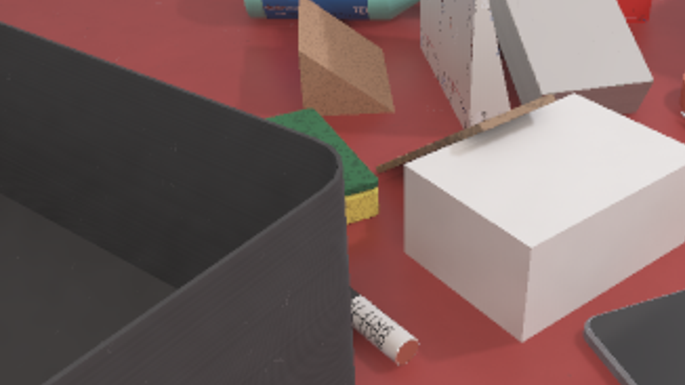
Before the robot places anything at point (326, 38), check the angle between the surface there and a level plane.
38°
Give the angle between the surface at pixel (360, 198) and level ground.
89°
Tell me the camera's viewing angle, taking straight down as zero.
57°
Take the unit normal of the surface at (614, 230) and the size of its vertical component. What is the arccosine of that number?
90°
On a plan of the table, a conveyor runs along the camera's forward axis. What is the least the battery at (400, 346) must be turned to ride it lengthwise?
35°
